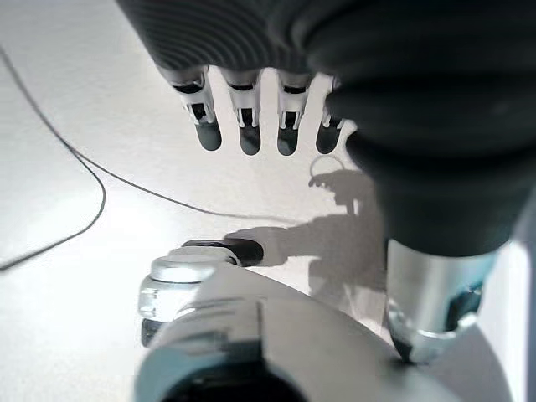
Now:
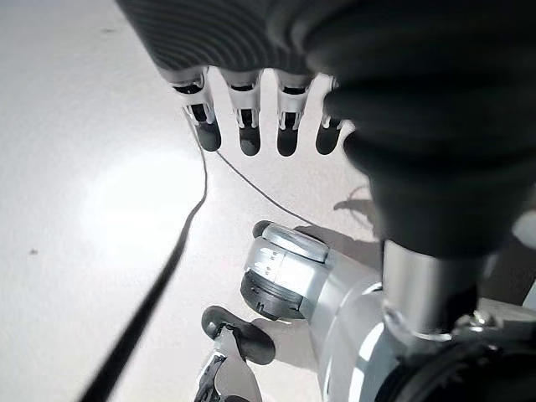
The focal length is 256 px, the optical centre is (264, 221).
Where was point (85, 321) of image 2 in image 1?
out of view
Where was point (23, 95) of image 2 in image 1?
out of view
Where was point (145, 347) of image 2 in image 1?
out of view
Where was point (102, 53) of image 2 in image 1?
out of view
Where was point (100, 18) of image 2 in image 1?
out of view
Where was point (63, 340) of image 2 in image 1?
out of view
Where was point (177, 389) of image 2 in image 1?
out of view
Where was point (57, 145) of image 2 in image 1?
out of view
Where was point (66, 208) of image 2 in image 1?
out of view
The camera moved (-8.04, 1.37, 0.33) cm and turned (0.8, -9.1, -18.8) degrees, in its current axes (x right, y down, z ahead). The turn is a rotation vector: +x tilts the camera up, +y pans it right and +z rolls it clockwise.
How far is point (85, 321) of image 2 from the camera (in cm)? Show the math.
Match in image 1: out of view, so can't triangulate
Estimated depth: about 62.7 cm
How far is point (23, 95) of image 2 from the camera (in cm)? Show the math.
Match in image 1: out of view, so can't triangulate
Estimated depth: about 63.9 cm
